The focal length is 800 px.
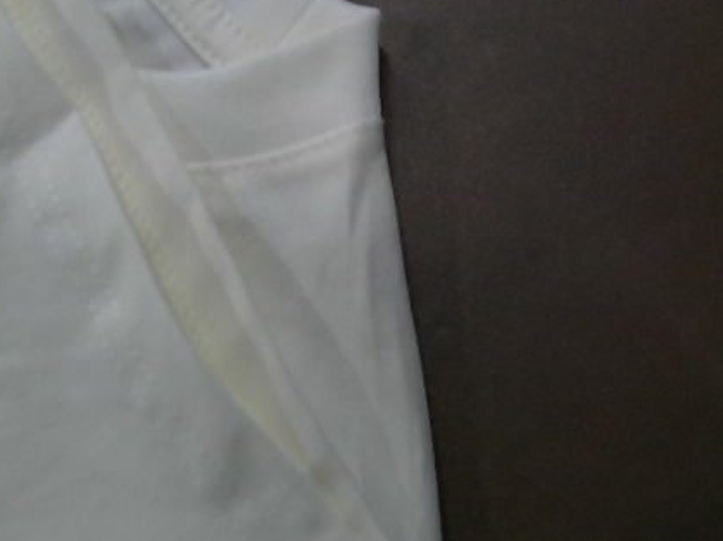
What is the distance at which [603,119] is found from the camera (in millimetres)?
162

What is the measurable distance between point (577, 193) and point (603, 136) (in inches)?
0.50

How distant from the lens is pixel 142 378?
6.31 inches

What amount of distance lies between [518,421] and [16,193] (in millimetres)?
113

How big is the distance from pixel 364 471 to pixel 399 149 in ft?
0.213

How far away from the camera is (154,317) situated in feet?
0.530

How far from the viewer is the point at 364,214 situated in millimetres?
161

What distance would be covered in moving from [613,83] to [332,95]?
57 millimetres

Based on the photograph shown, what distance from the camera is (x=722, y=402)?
154mm

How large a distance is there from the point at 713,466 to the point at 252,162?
10.7 centimetres

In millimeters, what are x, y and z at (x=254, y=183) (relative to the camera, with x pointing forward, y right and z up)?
(164, -22, 18)

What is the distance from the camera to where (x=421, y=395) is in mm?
157

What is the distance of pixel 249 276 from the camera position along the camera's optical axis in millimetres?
161

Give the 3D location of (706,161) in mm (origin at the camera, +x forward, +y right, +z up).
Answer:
(160, 68, 22)

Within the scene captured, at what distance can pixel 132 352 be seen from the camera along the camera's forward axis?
16.1 cm

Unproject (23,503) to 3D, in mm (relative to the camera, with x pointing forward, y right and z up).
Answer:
(159, -68, -47)

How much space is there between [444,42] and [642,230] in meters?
0.055

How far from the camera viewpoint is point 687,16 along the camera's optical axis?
0.163 meters
